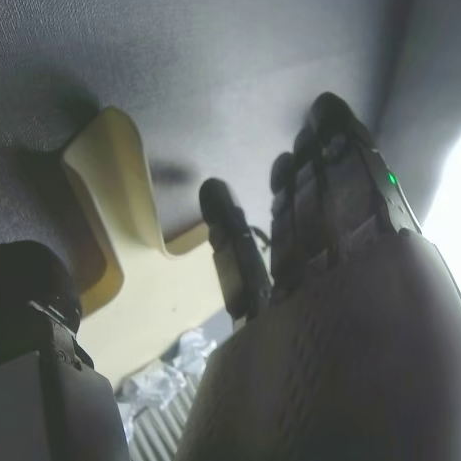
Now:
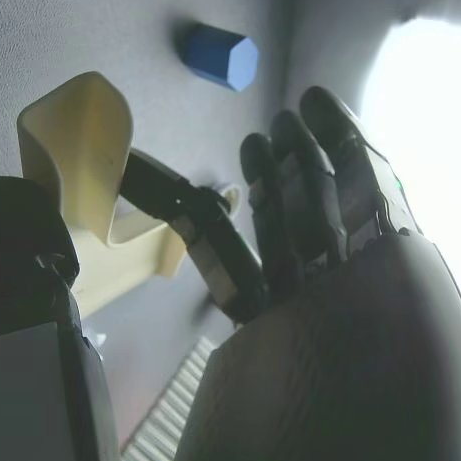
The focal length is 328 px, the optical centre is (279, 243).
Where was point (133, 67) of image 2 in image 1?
[274, 148]
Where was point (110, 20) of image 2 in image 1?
[268, 118]
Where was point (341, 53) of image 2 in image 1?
[428, 129]
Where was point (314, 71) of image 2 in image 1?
[400, 141]
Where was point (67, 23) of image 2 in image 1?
[244, 123]
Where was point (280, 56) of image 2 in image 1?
[371, 128]
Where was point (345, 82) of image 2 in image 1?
[429, 152]
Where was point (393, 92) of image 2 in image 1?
out of view
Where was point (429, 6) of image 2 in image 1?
out of view
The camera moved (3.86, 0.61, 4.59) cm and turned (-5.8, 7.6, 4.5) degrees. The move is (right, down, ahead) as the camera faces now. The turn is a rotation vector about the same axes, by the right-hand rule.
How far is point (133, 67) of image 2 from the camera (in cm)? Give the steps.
Match in image 1: (274, 148)
Lens distortion: small
With the camera's turn undone = (274, 148) rotated by (5.8, -7.6, -4.5) degrees = (220, 112)
Parallax in x = 220 − 133 = 87 px
Pixels from centre = 220 − 279 = -59 px
Depth = (focal length × move right − pixels from centre × move ahead) ÷ parallax = (328 × 3.86 − (-59) × 4.59) ÷ 87 = (1266.08 − (-270.81)) ÷ 87 = 1536.89 ÷ 87 = 17.7 cm
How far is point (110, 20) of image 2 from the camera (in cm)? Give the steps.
Match in image 1: (268, 118)
Lens distortion: small
With the camera's turn undone = (268, 118) rotated by (5.8, -7.6, -4.5) degrees = (211, 79)
Parallax in x = 211 − 110 = 101 px
Pixels from centre = 211 − 279 = -68 px
Depth = (focal length × move right − pixels from centre × move ahead) ÷ parallax = (328 × 3.86 − (-68) × 4.59) ÷ 101 = (1266.08 − (-312.12)) ÷ 101 = 1578.2 ÷ 101 = 15.6 cm
